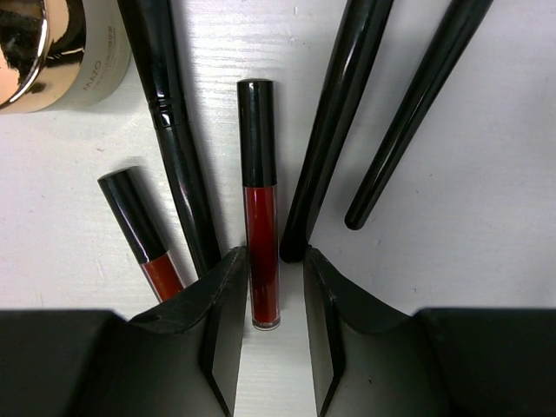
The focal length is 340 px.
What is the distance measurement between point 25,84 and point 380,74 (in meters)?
0.11

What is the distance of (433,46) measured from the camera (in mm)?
117

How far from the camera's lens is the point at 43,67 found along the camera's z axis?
0.09 meters

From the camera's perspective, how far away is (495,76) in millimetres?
123

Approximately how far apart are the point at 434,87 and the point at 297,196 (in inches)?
2.47

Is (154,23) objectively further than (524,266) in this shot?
No

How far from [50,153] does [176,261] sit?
0.226ft

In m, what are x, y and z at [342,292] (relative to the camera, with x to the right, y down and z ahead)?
(0.018, 0.023, 0.092)

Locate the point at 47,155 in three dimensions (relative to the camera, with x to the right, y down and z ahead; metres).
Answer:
(-0.095, -0.022, 0.141)

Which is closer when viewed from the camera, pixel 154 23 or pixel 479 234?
pixel 154 23

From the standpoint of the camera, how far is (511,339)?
0.03m

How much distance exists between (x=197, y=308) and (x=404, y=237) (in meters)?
0.10

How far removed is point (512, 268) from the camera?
0.15m

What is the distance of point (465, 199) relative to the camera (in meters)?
0.14

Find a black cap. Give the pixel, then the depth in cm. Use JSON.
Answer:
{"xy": [257, 139], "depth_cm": 12.4}

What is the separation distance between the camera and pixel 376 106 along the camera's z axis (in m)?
0.13

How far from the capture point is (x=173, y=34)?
0.389 feet

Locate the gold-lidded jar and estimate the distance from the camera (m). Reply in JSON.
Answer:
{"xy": [52, 47], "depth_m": 0.088}

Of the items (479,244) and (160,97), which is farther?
(479,244)
